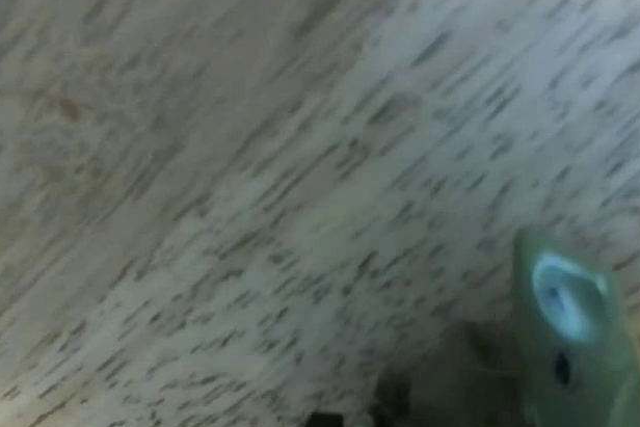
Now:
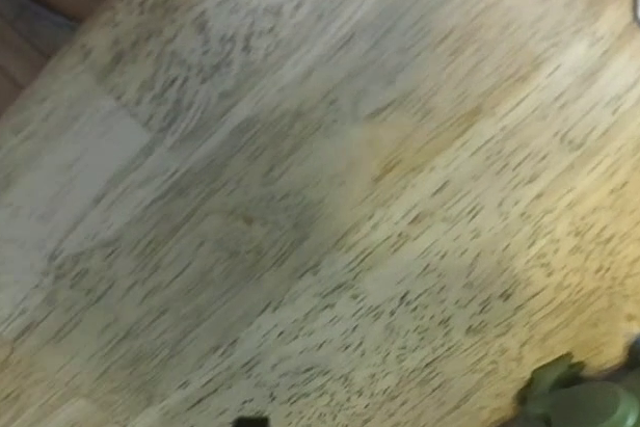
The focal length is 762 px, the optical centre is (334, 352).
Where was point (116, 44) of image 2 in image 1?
out of view
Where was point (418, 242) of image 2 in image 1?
[388, 159]
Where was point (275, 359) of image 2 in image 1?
[153, 360]
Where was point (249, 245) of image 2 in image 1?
[80, 159]
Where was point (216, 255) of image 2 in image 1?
[25, 175]
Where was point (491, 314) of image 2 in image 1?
hidden
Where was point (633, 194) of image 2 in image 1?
out of view
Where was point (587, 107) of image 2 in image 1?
out of view
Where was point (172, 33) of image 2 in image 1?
out of view
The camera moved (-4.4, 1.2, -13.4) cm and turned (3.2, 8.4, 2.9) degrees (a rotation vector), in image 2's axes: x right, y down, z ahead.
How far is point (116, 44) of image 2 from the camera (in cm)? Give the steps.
Match in image 1: out of view, so can't triangulate
Estimated depth ≈ 24.7 cm
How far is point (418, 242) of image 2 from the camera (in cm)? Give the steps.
Match in image 1: (388, 159)
Lens distortion: small
With the camera's turn undone = (388, 159) rotated by (-3.2, -8.4, -2.9) degrees = (267, 204)
Disparity in x = 267 - 418 = -151 px
Pixels from centre = 267 - 334 = -67 px
Depth = (focal length * move right - pixels from centre * move ahead) / disparity = (762 * (-4.4) - (-67) * (-13.4)) / (-151) = (-3352.8 - 897.8) / (-151) = -4250.6 / (-151) = 28.1 cm
